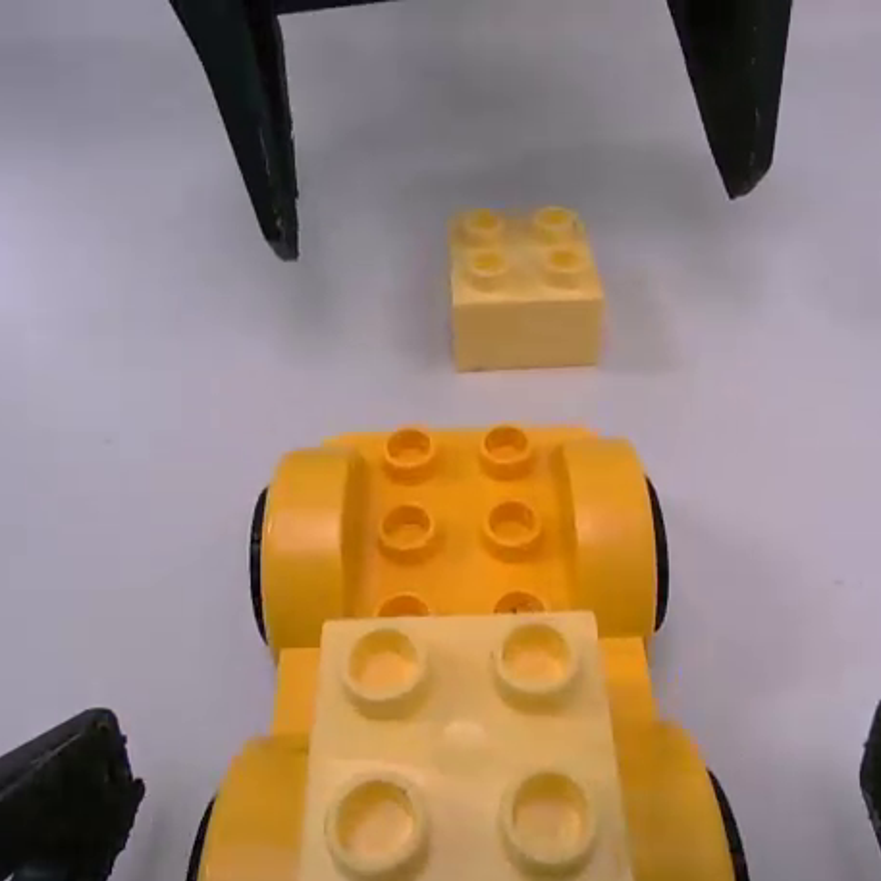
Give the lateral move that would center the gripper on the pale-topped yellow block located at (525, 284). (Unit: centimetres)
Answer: 0.6 cm right
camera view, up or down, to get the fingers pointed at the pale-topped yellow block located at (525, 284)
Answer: up
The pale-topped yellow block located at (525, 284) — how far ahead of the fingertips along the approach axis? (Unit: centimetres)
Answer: 9.3 cm
